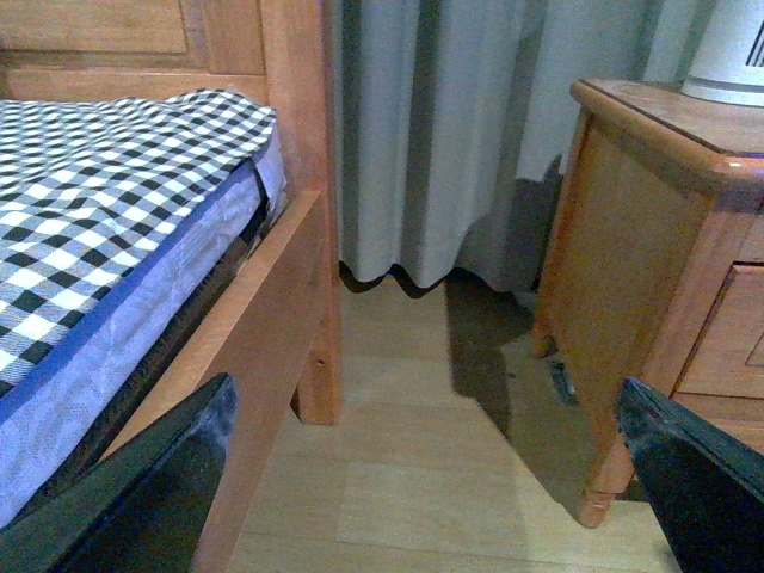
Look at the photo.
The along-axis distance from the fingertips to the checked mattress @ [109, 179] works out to 19.9 cm.
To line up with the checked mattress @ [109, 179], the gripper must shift left.
